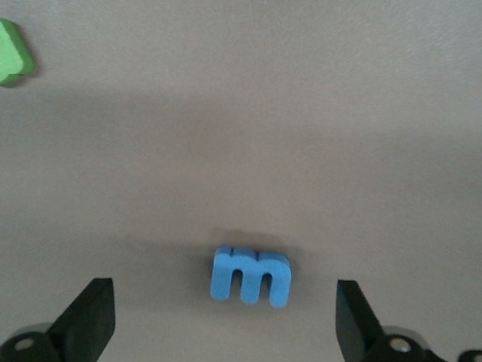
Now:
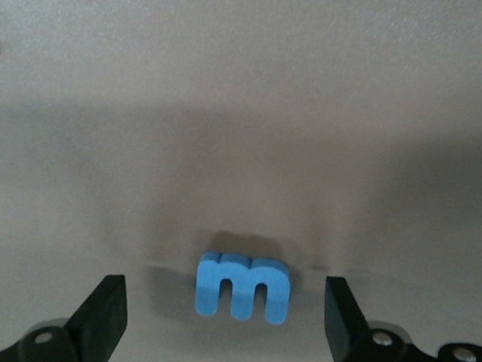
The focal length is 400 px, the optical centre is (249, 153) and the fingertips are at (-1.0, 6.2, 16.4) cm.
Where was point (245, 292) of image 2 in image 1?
[253, 281]
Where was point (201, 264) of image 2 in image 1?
[217, 257]
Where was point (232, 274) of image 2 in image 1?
[243, 265]
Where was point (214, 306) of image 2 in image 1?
[226, 292]
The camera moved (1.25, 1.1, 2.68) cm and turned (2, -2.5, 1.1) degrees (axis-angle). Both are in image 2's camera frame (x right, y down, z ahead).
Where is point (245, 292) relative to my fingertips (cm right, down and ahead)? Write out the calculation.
Match in image 1: (253, 281)
Lens distortion: small
Corrected for the turn = (253, 281) rotated by (-2, 2.5, -1.1) degrees = (273, 297)
Disparity in x = 273 - 245 = 28 px
Pixels from centre = 273 - 249 = 24 px
Depth = (focal length * move right - pixels from centre * move ahead) / disparity = (400 * 1.25 - 24 * 2.68) / 28 = (500 - 64.32) / 28 = 435.68 / 28 = 15.6 cm
Right of the camera = (x - centre x) * depth / focal length = (245 - 249) * 15.6 / 400 = -0.2 cm
Down from the camera = (y - centre y) * depth / focal length = (292 - 153) * 15.6 / 400 = 5.4 cm
From the fingertips = (right, down, depth) - fingertips = (-0.2, 5.4, 15.6) - (-1.0, 6.2, 16.4) = (0.8, -0.8, -0.8) cm
Between the fingers? yes
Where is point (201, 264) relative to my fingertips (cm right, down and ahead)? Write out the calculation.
Match in image 1: (217, 257)
Lens distortion: small
Corrected for the turn = (217, 257) rotated by (-2, 2.5, -1.1) degrees = (236, 272)
Disparity in x = 236 - 201 = 35 px
Pixels from centre = 236 - 249 = -13 px
Depth = (focal length * move right - pixels from centre * move ahead) / disparity = (400 * 1.25 - (-13) * 2.68) / 35 = (500 - (-34.84)) / 35 = 534.84 / 35 = 15.3 cm
Right of the camera = (x - centre x) * depth / focal length = (201 - 249) * 15.3 / 400 = -1.8 cm
Down from the camera = (y - centre y) * depth / focal length = (264 - 153) * 15.3 / 400 = 4.2 cm
From the fingertips = (right, down, depth) - fingertips = (-1.8, 4.2, 15.3) - (-1.0, 6.2, 16.4) = (-0.8, -2.0, -1.1) cm
Between the fingers? no
